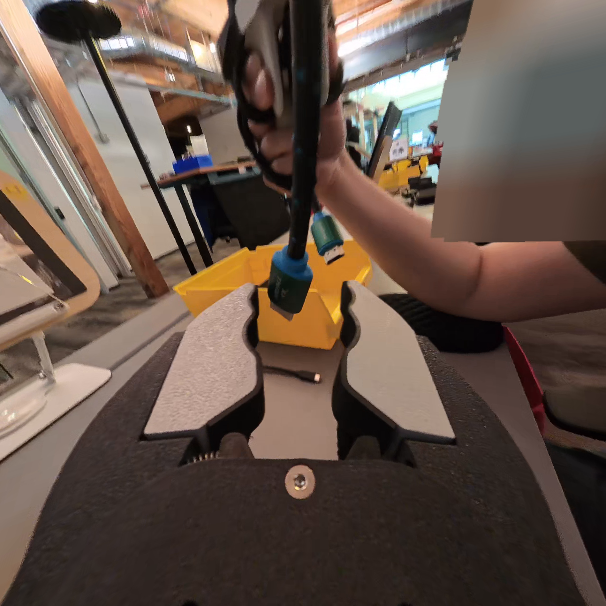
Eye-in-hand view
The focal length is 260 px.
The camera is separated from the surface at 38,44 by 2.059 metres.
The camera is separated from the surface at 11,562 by 0.214 metres.
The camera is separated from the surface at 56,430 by 0.344 metres.
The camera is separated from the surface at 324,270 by 0.525 metres.
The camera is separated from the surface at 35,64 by 2.053 metres.
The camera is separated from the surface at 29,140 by 2.973 metres.
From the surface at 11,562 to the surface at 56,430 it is 0.163 metres.
